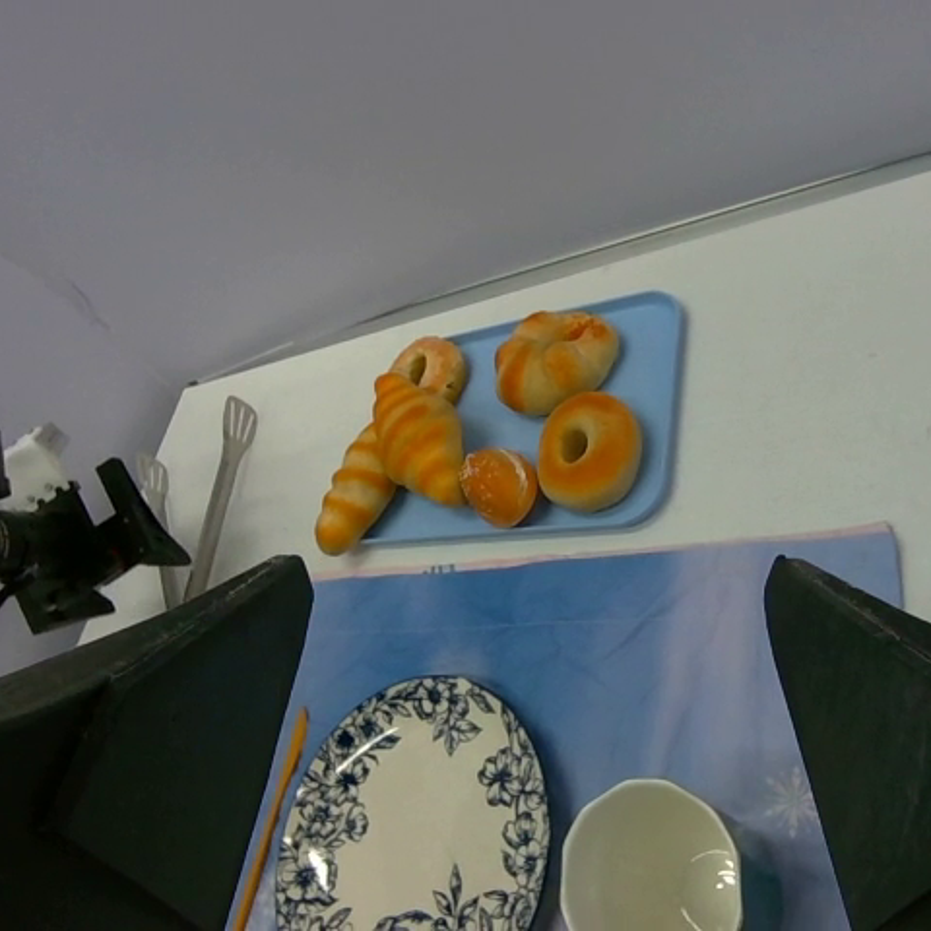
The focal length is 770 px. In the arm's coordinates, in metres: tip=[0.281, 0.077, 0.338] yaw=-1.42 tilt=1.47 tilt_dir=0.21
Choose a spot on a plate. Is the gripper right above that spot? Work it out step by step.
Plate: at (416, 829)
Spot straight below the gripper: (848, 826)
Gap right in the image ≈ -0.273 m
Gap up in the image ≈ 0.017 m
Image right, in the arm's axes = (cos(yaw), sin(yaw)) = (cos(-1.42), sin(-1.42)) = (0.150, -0.989)
Image up, in the arm's axes = (-sin(yaw), cos(yaw)) = (0.989, 0.150)
Move = gap right × image right + gap up × image up = -0.273 × (0.150, -0.989) + 0.017 × (0.989, 0.150) = (-0.024, 0.273) m
New position = tip + move = (0.281, 0.077) + (-0.024, 0.273) = (0.257, 0.350) m
Distance to move = √((-0.024)² + 0.273²) = 0.274 m
Lined up (within 0.02 m)? 0.274 ≥ 0.02, so no
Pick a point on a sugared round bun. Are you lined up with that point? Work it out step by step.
Sugared round bun: at (592, 435)
Spot straight below the gripper: (848, 826)
Gap right in the image ≈ -0.118 m
Gap up in the image ≈ 0.269 m
Image right, in the arm's axes = (cos(yaw), sin(yaw)) = (cos(-1.42), sin(-1.42)) = (0.150, -0.989)
Image up, in the arm's axes = (-sin(yaw), cos(yaw)) = (0.989, 0.150)
Move = gap right × image right + gap up × image up = -0.118 × (0.150, -0.989) + 0.269 × (0.989, 0.150) = (0.248, 0.157) m
New position = tip + move = (0.281, 0.077) + (0.248, 0.157) = (0.529, 0.234) m
Distance to move = √(0.248² + 0.157²) = 0.294 m
Lined up (within 0.02 m)? 0.294 ≥ 0.02, so no
